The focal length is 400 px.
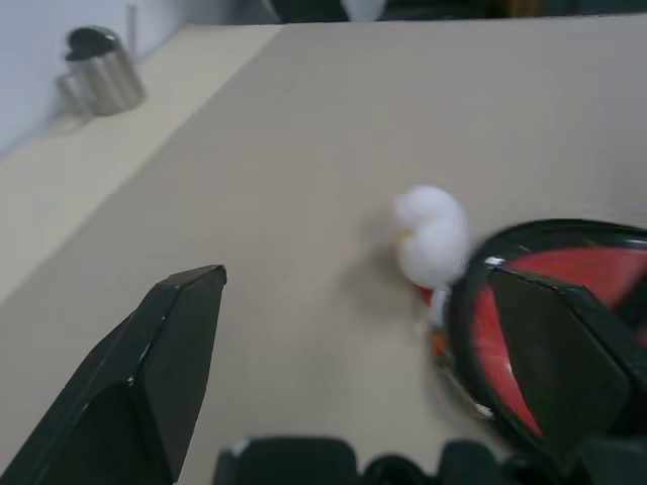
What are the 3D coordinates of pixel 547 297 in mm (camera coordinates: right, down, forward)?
(44, 10, 78)

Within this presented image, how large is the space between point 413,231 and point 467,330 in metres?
0.063

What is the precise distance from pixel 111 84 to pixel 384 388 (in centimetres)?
51.8

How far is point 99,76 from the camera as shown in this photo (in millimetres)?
498

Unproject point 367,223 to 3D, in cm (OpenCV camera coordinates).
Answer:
(3.3, -1.6, 30.4)

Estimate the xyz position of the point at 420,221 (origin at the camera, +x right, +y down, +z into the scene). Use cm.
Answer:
(5.6, -1.3, 23.3)

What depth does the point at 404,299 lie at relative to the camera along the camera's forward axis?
0.830ft

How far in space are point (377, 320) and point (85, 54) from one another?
49.4 centimetres

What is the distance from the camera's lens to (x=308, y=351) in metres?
0.236

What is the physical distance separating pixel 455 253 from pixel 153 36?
27.45 inches

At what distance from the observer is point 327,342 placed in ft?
0.784

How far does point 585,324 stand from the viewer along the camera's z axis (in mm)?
68

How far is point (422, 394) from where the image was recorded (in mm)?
210

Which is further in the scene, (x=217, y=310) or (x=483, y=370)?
(x=483, y=370)

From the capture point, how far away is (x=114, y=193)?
0.398 meters

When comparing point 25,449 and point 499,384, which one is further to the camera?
point 499,384

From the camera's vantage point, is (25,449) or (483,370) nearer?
(25,449)

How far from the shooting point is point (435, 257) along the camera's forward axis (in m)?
0.231

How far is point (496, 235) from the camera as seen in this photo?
263 mm

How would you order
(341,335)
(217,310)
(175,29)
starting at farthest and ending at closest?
(175,29) > (341,335) > (217,310)

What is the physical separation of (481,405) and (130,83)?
574mm

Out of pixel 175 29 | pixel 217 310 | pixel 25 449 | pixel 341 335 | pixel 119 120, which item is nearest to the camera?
pixel 25 449

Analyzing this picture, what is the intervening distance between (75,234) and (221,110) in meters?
0.230
